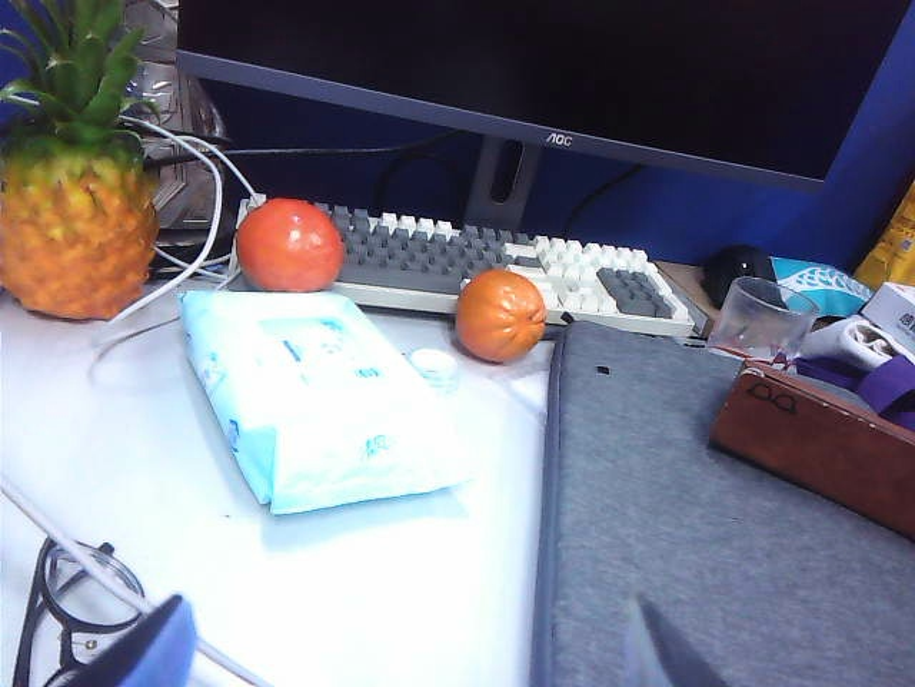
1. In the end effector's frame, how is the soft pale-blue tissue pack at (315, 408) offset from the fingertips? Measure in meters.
left 0.078 / down 0.125 / forward 0.231
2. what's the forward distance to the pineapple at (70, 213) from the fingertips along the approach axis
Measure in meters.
0.331
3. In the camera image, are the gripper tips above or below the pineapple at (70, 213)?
Below.
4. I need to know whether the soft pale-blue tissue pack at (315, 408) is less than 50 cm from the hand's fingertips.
Yep.
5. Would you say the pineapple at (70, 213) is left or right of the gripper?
left
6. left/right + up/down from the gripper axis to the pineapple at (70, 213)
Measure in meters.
left 0.244 / down 0.047
